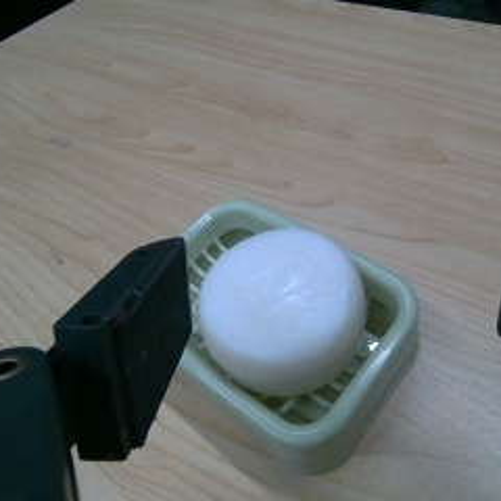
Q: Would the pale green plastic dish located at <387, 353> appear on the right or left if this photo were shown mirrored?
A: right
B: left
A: B
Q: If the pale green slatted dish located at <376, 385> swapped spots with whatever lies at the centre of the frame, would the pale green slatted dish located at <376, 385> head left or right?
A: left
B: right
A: A
